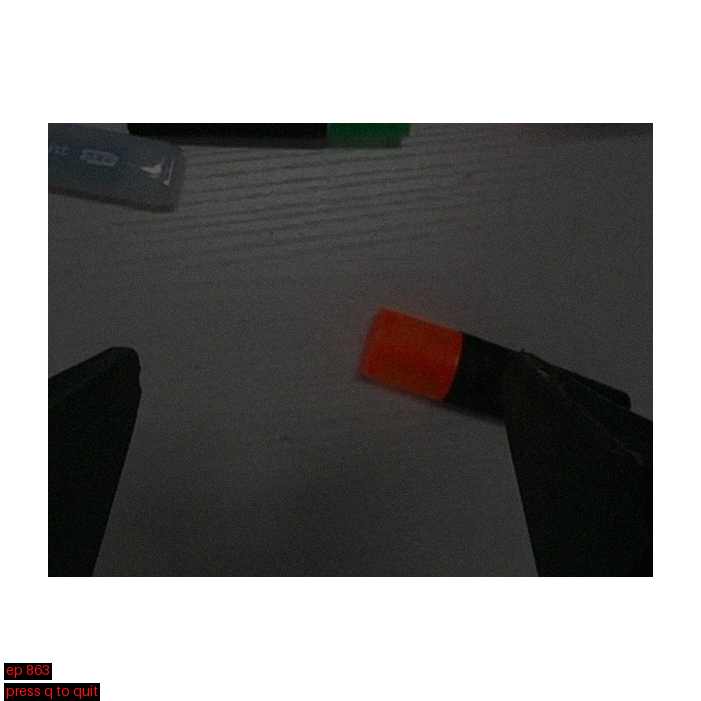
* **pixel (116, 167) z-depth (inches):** 9.3
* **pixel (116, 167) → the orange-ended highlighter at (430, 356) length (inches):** 5.3
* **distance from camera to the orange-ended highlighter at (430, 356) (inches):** 9.6
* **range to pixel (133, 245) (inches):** 9.6
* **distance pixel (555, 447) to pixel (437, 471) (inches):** 6.0
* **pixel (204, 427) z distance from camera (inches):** 9.8
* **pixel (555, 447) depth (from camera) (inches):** 4.5
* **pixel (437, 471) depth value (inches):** 10.3
